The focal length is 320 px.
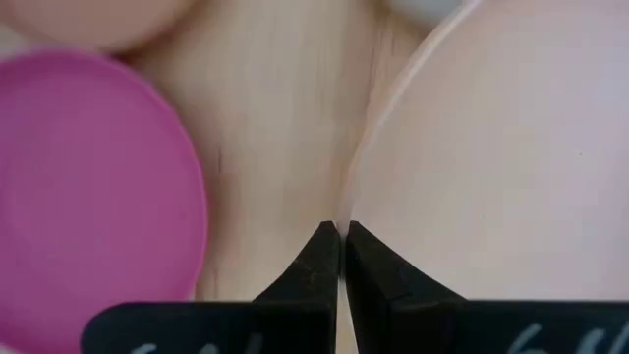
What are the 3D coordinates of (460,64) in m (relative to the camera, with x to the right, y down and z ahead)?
(0.049, -0.039, 0.108)

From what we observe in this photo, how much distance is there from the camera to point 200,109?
0.21 metres

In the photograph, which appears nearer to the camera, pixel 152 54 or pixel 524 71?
pixel 524 71

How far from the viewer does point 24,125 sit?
0.20 m

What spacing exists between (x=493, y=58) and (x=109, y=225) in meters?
0.23

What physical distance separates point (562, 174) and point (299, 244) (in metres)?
0.14

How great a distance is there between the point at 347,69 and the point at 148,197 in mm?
147

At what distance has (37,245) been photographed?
0.673 ft

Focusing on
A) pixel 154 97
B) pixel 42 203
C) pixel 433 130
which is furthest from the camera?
pixel 42 203

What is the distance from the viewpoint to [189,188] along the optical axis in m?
0.19

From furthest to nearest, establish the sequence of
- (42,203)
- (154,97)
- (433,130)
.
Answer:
(42,203)
(154,97)
(433,130)

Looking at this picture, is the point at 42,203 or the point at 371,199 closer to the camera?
the point at 371,199

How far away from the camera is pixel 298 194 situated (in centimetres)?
20.1

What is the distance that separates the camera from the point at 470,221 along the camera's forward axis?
12.5 cm

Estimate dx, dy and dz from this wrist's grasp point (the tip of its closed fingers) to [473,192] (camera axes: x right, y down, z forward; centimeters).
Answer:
(5.0, -1.3, 1.3)

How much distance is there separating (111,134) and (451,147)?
0.20 metres

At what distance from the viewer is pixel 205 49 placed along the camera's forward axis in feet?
0.68

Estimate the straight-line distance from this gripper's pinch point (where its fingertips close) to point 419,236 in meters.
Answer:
0.03

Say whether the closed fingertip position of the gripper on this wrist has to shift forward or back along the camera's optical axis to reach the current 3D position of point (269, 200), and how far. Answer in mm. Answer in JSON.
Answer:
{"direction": "forward", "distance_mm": 94}

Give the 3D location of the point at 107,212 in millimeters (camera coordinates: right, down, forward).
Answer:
(-133, 22, 203)

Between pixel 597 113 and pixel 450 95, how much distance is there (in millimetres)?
62

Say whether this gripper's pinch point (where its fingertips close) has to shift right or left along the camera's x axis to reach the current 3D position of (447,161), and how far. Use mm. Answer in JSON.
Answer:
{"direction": "right", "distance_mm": 38}

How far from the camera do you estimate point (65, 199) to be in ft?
0.67

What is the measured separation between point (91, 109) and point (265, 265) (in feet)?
0.48

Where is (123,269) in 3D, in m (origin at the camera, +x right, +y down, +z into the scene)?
(-0.122, 0.058, 0.202)

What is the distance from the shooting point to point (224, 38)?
0.20m
